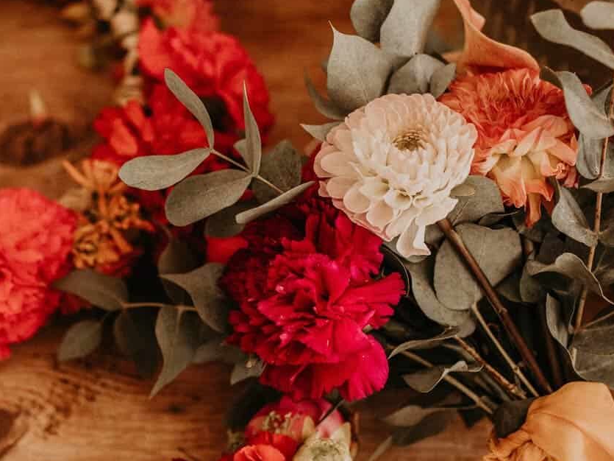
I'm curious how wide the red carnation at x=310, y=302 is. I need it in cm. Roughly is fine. 6 centimeters.
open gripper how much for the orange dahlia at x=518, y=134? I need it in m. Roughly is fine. 0.05 meters.
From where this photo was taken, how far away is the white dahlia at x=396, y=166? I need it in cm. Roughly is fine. 50 centimeters.
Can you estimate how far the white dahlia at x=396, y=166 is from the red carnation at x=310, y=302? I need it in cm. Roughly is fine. 6 centimeters.
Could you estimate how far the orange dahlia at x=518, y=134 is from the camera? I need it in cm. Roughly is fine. 53 centimeters.
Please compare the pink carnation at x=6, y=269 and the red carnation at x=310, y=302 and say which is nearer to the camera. The red carnation.
